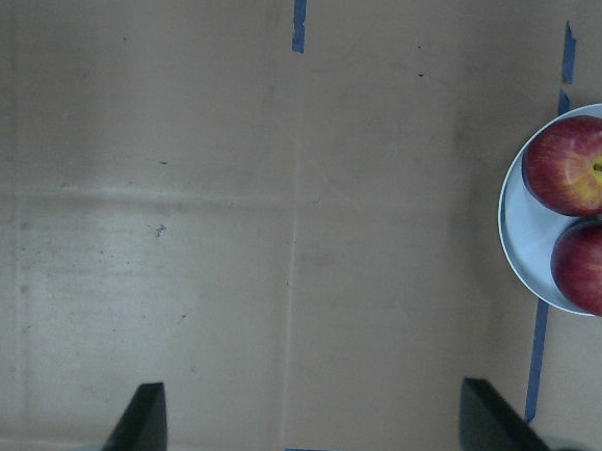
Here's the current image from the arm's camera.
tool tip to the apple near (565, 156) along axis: 205mm
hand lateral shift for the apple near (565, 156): right: 200mm
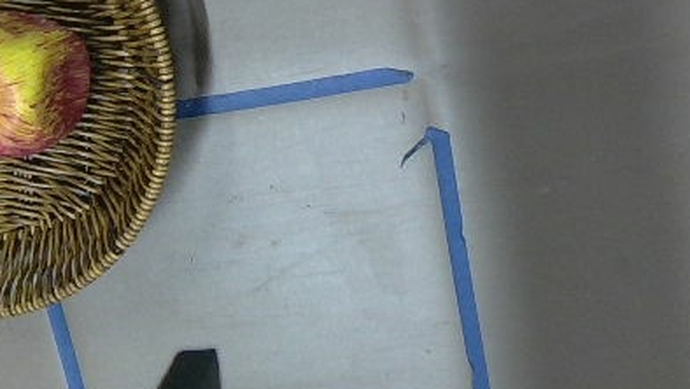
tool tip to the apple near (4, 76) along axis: 204mm
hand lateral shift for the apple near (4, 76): left: 189mm
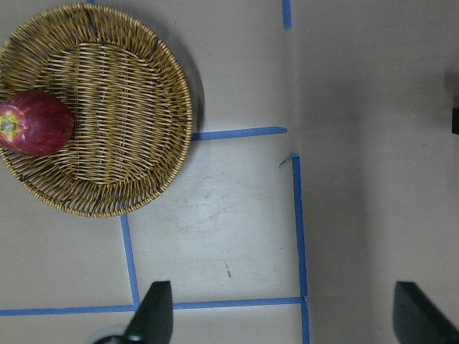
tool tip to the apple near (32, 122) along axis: 244mm
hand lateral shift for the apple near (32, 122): left: 253mm
